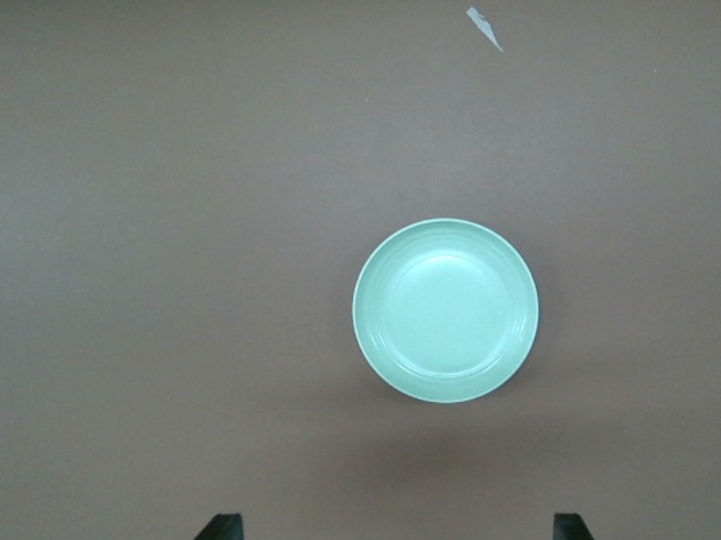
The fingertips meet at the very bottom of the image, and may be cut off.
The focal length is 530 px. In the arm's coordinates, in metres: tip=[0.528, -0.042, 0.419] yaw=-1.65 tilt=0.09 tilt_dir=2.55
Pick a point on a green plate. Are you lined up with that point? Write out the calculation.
Green plate: pixel (445, 294)
Where the gripper would land: (441, 318)
Gap right in the picture ≈ 0.006 m
Gap up in the picture ≈ 0.027 m
Picture right, in the arm's axes = (cos(yaw), sin(yaw)) = (cos(-1.65), sin(-1.65)) = (-0.079, -0.997)
Picture up, in the arm's axes = (-sin(yaw), cos(yaw)) = (0.997, -0.079)
Move = gap right × picture right + gap up × picture up = 0.006 × (-0.079, -0.997) + 0.027 × (0.997, -0.079) = (0.026, -0.008) m
Goal = tip + move = (0.528, -0.042) + (0.026, -0.008) = (0.554, -0.050) m
Distance to move = √(0.026² + (-0.008)²) = 0.027 m
Lined up (within 0.02 m)? 0.027 ≥ 0.02, so no
